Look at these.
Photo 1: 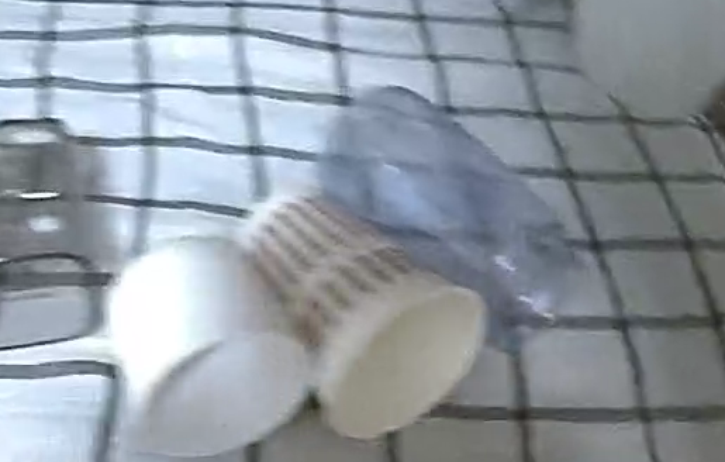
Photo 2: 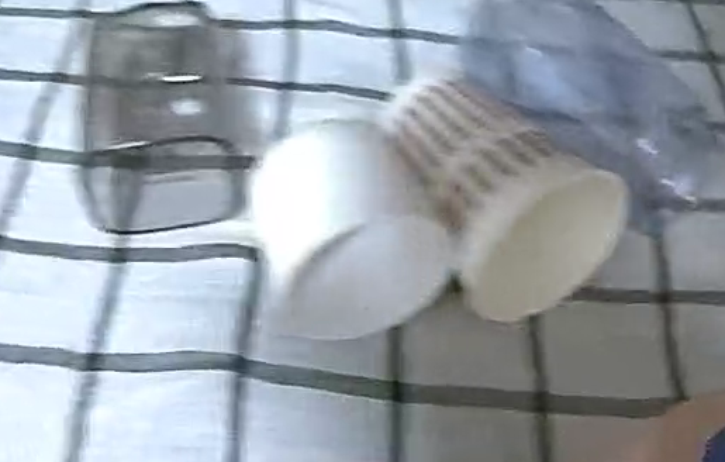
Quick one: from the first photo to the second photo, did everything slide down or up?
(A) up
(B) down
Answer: A
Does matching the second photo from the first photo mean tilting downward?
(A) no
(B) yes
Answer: B
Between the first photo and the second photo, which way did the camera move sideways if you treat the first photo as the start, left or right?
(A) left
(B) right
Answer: A
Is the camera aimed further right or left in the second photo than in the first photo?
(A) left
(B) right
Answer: A
